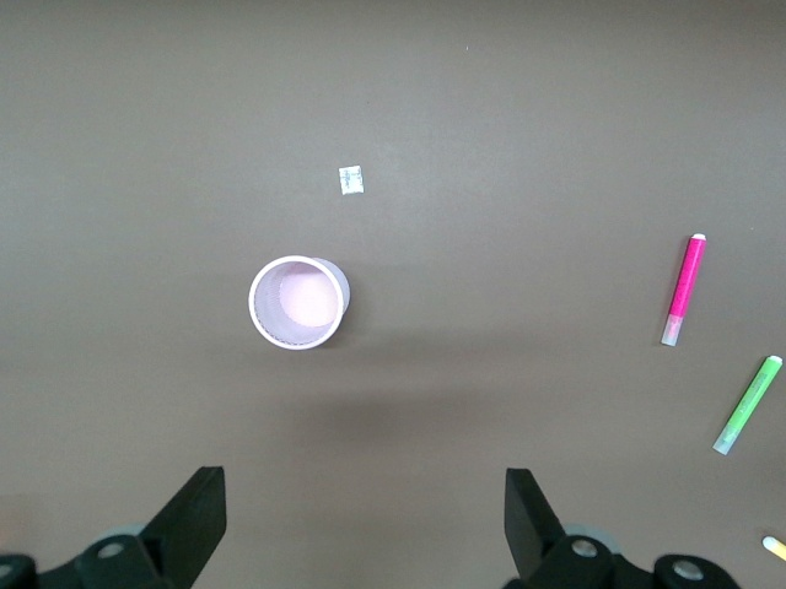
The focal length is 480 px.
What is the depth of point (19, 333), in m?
0.54
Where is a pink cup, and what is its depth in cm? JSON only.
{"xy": [299, 303], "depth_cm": 51.8}
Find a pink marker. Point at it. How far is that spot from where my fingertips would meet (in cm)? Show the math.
Where the fingertips would meet: at (366, 479), depth ≈ 16.4 cm
Pink marker: at (684, 290), depth ≈ 53.1 cm
Forward = object depth - fingertip depth = 53.1 - 16.4 = 36.7 cm
Right of the fingertips ≈ 33.4 cm
Down from the fingertips ≈ -7.3 cm
Total distance = √(forward² + right² + down²) = √(36.7² + 33.4² + (-7.3)²) = 50.2 cm
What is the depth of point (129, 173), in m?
0.52
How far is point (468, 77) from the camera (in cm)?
50.8
